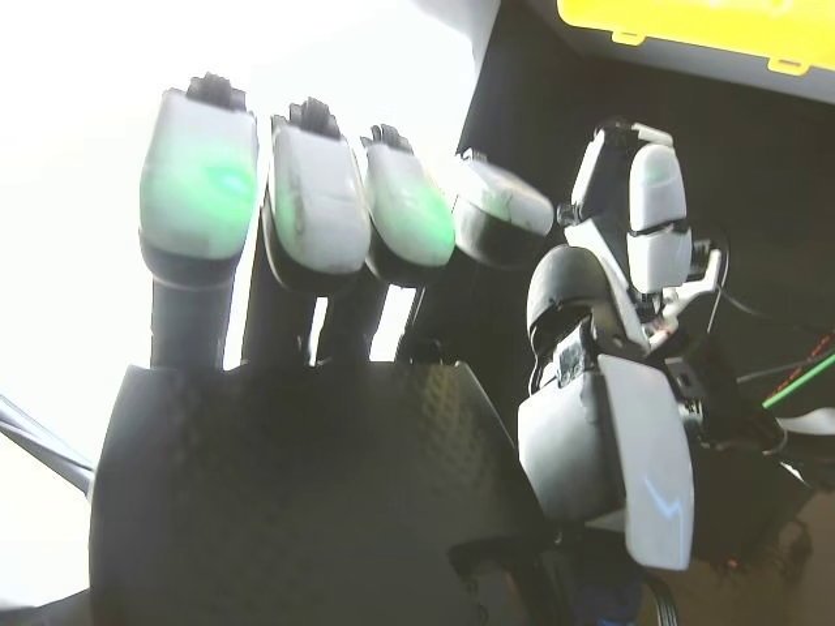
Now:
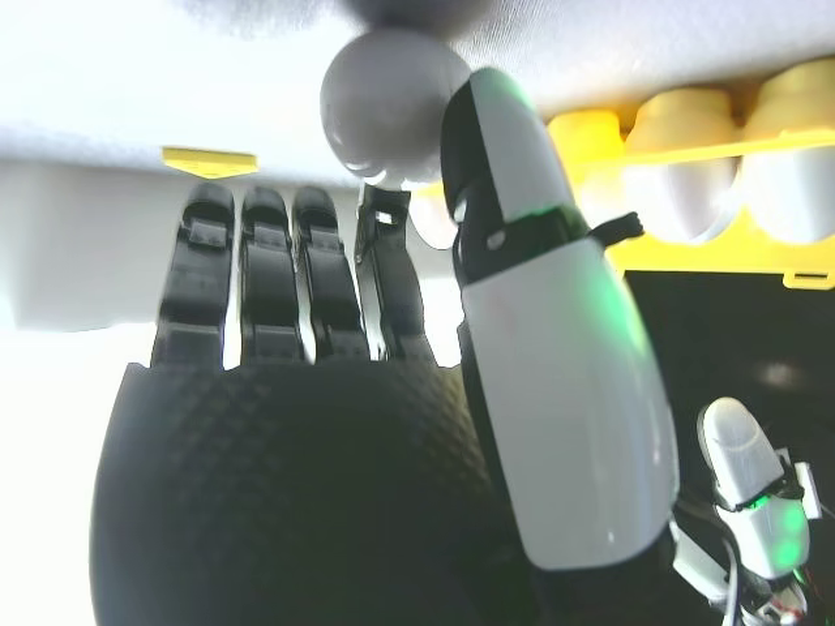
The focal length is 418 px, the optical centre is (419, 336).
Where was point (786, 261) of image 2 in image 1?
[777, 43]
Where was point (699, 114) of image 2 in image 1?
out of view
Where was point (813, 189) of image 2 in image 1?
out of view
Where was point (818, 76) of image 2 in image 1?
out of view
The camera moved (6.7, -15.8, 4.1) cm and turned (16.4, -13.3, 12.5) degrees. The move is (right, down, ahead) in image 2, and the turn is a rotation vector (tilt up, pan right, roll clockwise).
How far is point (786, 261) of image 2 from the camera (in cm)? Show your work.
Same point in image 1: (777, 43)
Lens distortion: too large to triangulate
Estimated depth ~ 25.2 cm
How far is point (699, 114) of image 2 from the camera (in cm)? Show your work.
Same point in image 1: out of view, so can't triangulate
Estimated depth ~ 14.7 cm
